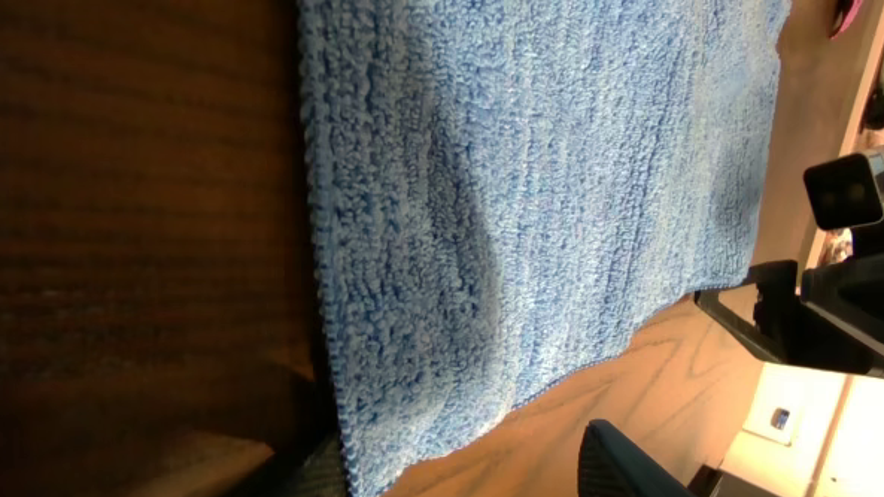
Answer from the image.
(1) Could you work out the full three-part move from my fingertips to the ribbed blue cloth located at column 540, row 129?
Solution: 0.8 inches right, 2.0 inches up and 1.9 inches forward
